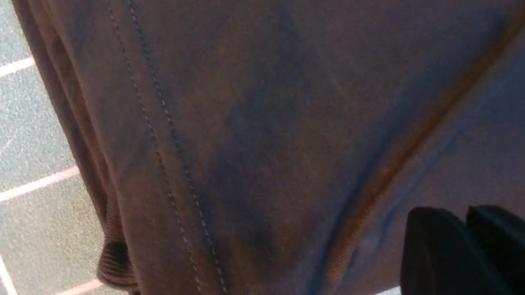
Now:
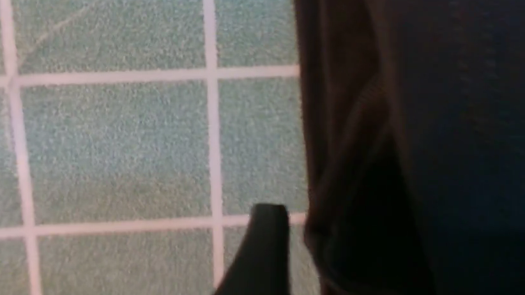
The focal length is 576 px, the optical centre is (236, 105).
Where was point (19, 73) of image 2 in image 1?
out of view
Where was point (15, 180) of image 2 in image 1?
out of view
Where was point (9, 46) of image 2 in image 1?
out of view
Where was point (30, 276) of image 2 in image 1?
out of view
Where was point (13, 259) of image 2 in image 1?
out of view
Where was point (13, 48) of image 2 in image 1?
out of view
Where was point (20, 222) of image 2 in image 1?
out of view
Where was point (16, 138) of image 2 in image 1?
out of view
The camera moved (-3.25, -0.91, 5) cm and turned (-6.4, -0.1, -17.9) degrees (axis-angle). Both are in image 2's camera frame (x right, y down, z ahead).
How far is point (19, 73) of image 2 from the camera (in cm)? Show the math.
Same point in image 1: out of view, so can't triangulate
Depth ~ 12.8 cm
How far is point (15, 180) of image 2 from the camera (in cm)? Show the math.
Same point in image 1: out of view, so can't triangulate
Depth ~ 13.4 cm
